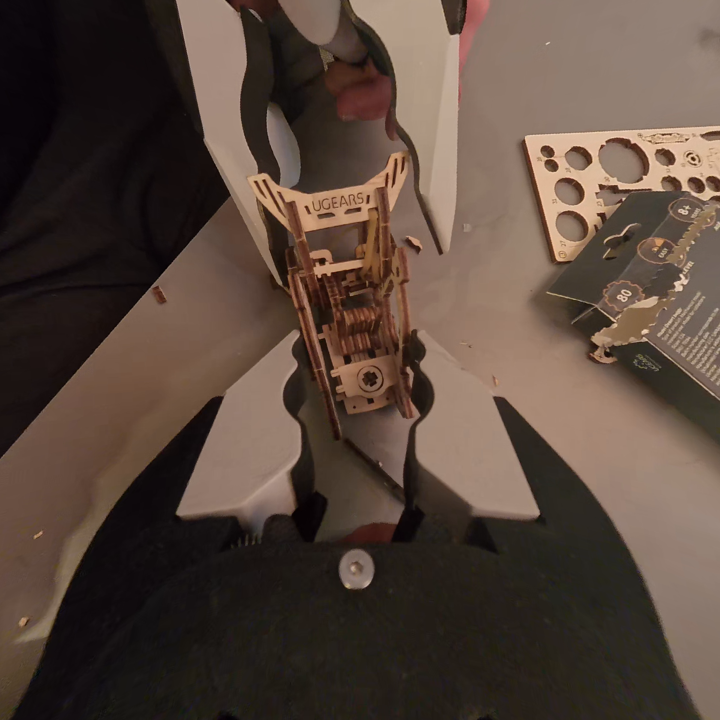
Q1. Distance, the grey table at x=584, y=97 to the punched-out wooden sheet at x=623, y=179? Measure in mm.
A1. 67 mm

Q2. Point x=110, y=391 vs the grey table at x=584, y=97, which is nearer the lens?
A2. point x=110, y=391

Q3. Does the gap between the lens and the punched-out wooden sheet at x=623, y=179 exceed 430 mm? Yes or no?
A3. no

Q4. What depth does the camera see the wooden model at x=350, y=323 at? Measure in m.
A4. 0.129 m

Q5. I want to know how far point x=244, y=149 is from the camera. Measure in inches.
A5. 4.6 in

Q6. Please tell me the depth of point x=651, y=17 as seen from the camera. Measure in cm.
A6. 23.0 cm

